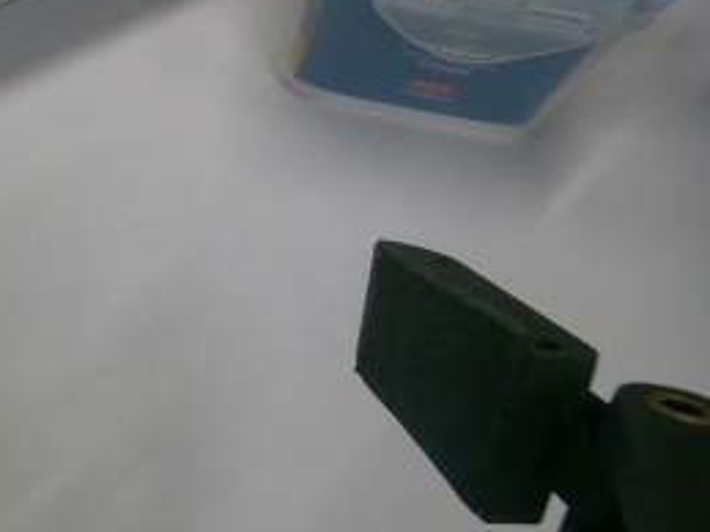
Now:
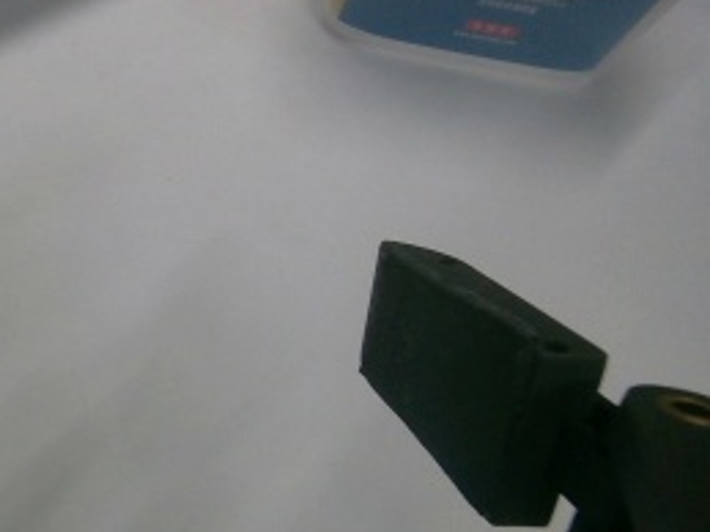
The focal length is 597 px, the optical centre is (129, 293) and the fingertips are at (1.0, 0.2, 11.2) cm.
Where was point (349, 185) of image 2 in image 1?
[308, 223]
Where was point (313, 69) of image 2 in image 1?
[273, 122]
